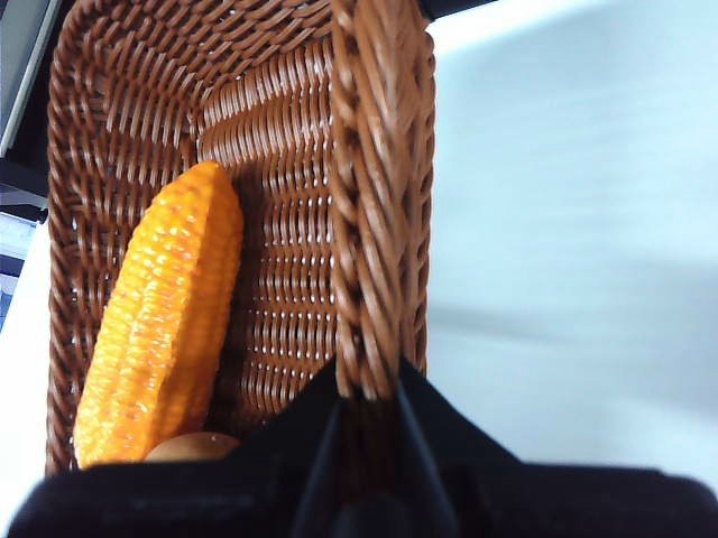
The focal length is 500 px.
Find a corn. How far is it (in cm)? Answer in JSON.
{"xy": [153, 369], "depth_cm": 19.1}
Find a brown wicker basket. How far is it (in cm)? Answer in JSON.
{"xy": [305, 94], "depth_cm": 20.8}
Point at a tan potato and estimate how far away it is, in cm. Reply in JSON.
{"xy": [203, 445], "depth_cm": 18.7}
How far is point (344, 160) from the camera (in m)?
0.11
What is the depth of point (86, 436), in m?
0.19
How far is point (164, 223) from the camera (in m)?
0.20
